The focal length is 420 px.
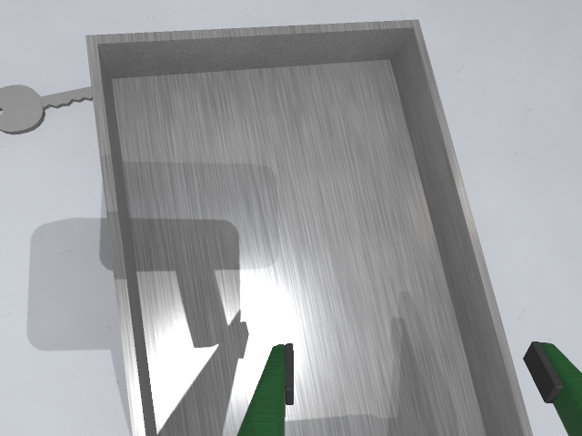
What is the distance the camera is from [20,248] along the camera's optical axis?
0.198m

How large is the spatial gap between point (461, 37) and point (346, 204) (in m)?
0.142

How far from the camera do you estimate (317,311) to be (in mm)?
215

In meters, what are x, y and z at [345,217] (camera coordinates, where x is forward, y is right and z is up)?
(0.229, 0.029, 0.000)

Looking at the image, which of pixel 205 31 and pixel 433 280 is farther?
pixel 433 280

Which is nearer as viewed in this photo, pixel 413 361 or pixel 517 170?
pixel 413 361

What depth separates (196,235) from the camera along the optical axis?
212 millimetres

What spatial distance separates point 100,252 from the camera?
20.4 cm

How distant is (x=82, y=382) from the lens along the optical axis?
7.51 inches

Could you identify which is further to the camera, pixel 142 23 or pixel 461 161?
pixel 461 161

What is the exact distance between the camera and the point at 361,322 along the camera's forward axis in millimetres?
218

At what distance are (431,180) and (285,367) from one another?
0.153m

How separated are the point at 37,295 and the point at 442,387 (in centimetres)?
20.3

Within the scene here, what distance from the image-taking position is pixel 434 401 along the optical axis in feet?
0.711

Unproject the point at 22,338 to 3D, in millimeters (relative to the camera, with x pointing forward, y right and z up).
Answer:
(190, -120, -54)

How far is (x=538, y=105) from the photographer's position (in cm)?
27.4

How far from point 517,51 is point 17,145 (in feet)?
0.992
